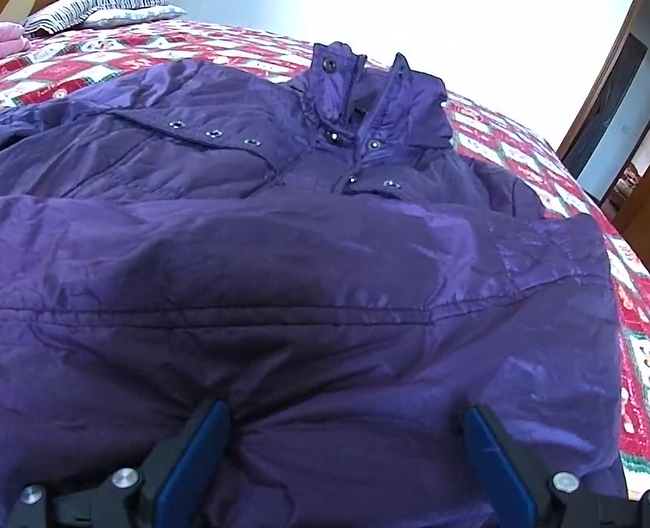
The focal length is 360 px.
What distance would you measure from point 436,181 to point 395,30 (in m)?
1.948

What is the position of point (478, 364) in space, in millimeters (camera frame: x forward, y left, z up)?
(116, -54, -34)

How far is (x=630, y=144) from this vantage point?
274.2cm

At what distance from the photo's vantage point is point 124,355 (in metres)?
0.094

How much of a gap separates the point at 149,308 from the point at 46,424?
0.050 metres

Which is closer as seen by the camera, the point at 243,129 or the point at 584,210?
the point at 243,129

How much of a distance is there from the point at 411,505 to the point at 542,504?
0.144ft

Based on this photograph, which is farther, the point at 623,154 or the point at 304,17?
the point at 623,154

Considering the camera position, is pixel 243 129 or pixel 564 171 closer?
pixel 243 129

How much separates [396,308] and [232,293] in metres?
0.055

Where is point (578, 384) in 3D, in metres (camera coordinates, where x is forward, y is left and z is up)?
(0.115, -0.104, -0.046)

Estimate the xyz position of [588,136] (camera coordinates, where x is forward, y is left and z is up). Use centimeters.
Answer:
(288.6, -269.5, 145.6)

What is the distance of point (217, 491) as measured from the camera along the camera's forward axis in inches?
3.21

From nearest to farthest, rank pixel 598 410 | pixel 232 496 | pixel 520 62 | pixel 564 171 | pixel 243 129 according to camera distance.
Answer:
pixel 232 496, pixel 598 410, pixel 243 129, pixel 564 171, pixel 520 62

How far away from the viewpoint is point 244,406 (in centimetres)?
10.0

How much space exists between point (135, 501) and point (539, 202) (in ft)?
1.053

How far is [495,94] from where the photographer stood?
5.793 feet

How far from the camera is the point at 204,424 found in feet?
0.280

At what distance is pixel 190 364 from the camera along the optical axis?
100 mm

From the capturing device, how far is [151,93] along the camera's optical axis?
25.8cm

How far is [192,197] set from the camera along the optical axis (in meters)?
0.174

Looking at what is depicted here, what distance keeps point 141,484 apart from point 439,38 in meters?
2.189

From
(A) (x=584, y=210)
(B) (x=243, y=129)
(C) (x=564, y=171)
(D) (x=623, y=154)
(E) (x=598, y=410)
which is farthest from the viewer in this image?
(D) (x=623, y=154)
